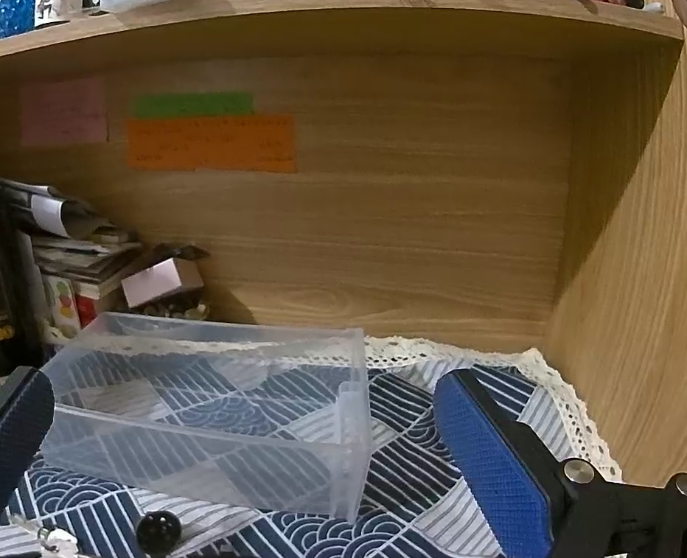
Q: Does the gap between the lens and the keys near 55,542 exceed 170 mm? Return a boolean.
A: true
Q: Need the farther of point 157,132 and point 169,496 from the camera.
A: Point 157,132 sits farther back.
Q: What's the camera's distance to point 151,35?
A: The depth is 276 mm.
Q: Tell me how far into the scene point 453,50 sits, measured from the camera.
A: 399 mm or so.
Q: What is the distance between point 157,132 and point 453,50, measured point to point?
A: Around 345 mm, point to point.
